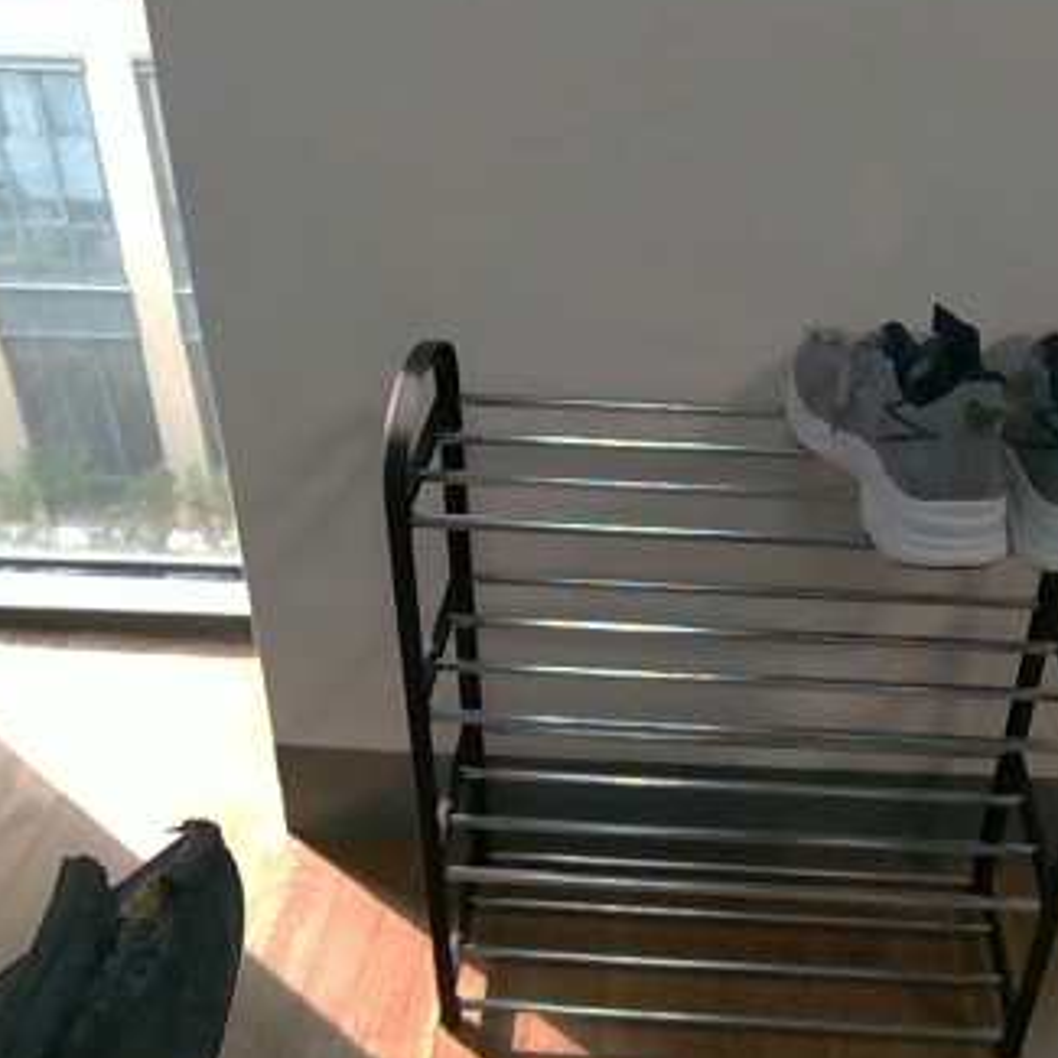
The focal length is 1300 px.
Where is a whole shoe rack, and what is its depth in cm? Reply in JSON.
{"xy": [724, 750], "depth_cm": 114.7}
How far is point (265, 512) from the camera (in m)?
1.02
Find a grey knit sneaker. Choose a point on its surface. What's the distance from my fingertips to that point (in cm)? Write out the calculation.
Where the fingertips would meet: at (754, 872), depth ≈ 10.2 cm
Grey knit sneaker: at (877, 402), depth ≈ 78.8 cm
Ahead = object depth - fingertip depth = 78.8 - 10.2 = 68.6 cm
Right of the fingertips ≈ 13.4 cm
Down from the fingertips ≈ -14.0 cm
Distance = √(ahead² + right² + down²) = √(68.6² + 13.4² + (-14.0)²) = 71.3 cm
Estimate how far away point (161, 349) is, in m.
1.42
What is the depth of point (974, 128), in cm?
80.8
